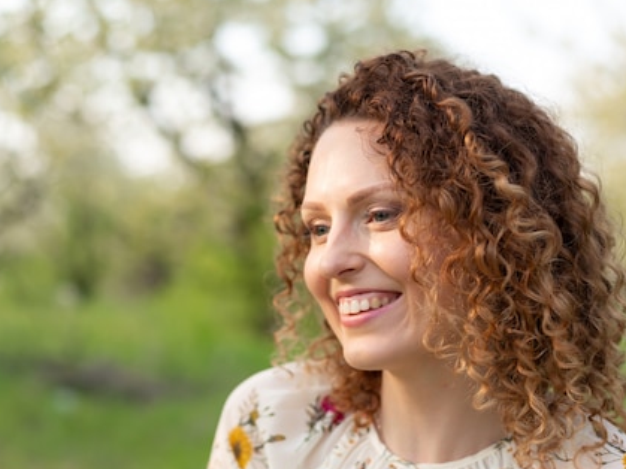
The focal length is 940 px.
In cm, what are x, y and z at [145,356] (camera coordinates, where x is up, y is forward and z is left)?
(-116, 892, 159)

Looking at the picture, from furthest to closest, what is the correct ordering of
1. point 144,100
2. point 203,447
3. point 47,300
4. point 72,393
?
1. point 47,300
2. point 144,100
3. point 72,393
4. point 203,447

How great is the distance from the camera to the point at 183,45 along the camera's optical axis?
9.32m

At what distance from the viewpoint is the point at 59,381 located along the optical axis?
306 inches

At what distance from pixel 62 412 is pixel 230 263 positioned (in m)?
4.16

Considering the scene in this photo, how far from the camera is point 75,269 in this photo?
42.0 feet

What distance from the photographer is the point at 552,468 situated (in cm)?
155

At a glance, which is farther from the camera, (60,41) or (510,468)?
(60,41)

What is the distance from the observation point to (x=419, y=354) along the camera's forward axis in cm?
161

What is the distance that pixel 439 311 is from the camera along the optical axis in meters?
1.56

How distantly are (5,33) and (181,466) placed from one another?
3.90m

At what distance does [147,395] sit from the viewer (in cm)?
765

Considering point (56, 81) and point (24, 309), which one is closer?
point (56, 81)

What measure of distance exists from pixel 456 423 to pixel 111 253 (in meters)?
12.4

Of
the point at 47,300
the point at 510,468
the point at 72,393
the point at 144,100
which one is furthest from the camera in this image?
the point at 47,300

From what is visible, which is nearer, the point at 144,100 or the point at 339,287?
the point at 339,287

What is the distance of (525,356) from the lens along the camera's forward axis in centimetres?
160

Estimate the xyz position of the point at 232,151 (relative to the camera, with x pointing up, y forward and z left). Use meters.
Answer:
(0.93, 10.62, 0.91)

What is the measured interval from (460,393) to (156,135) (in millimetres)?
8891

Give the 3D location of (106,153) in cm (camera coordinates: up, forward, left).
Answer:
(90, 1036, 227)

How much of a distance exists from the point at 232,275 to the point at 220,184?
106cm

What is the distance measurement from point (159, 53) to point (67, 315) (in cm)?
302

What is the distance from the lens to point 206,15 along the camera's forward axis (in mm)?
9458
